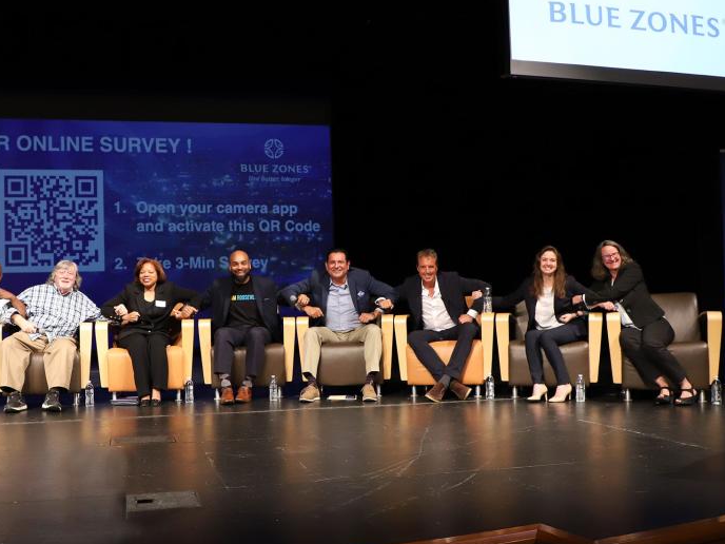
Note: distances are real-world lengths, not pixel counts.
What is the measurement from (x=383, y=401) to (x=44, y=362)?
2169 millimetres

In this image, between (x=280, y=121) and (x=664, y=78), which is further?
(x=280, y=121)

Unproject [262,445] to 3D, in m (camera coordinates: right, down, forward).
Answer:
(-0.46, 0.79, 3.78)

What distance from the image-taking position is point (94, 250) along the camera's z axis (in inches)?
276

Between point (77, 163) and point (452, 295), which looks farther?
point (77, 163)

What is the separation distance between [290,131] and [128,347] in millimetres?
2948

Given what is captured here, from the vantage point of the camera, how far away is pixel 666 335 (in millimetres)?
5250

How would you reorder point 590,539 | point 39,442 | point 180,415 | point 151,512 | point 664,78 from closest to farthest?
point 590,539 → point 151,512 → point 39,442 → point 180,415 → point 664,78

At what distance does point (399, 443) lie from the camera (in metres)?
3.81

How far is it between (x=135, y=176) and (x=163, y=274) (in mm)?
1846

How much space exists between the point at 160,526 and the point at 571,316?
11.9 feet

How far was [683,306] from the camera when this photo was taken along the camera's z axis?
18.2 ft

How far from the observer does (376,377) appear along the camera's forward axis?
5.53 meters

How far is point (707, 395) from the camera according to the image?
5483 millimetres

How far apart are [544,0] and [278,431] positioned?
3216mm

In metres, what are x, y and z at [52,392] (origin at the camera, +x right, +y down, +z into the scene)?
(-1.92, 0.75, 5.05)

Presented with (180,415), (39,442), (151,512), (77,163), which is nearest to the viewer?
(151,512)

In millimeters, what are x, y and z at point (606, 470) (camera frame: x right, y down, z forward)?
(903, 738, 3151)

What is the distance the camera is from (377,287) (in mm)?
5784

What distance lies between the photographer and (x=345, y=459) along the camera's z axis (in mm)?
3439

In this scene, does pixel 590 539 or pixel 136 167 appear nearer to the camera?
pixel 590 539

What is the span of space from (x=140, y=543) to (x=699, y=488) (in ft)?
5.98

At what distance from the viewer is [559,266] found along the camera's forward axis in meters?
5.56
